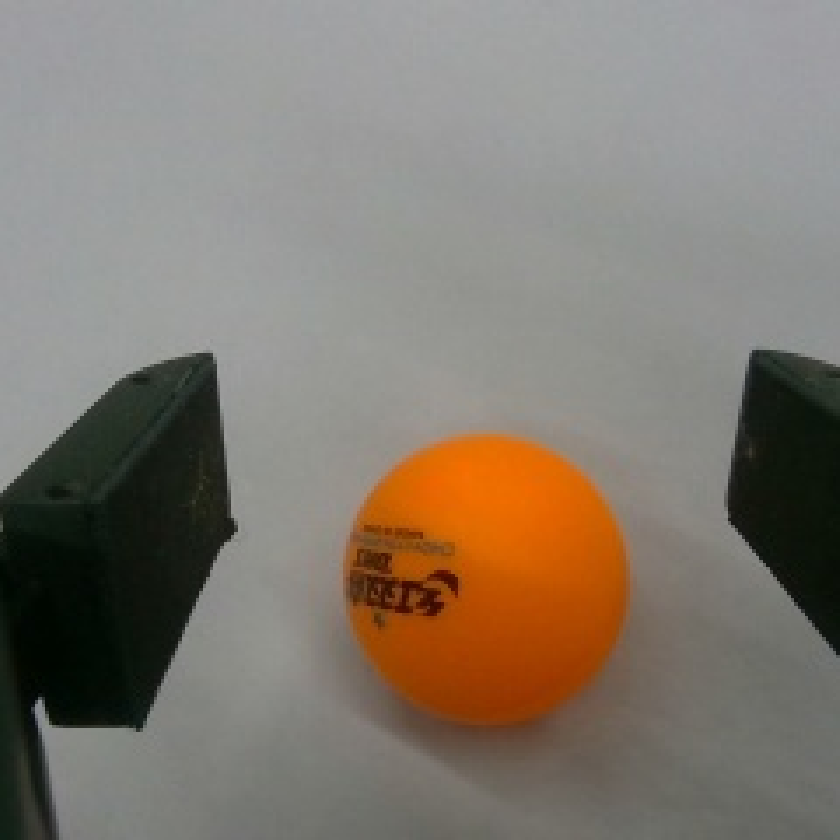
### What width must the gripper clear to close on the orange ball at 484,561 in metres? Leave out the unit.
0.037

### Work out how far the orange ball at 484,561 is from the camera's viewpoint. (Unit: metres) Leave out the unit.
0.091

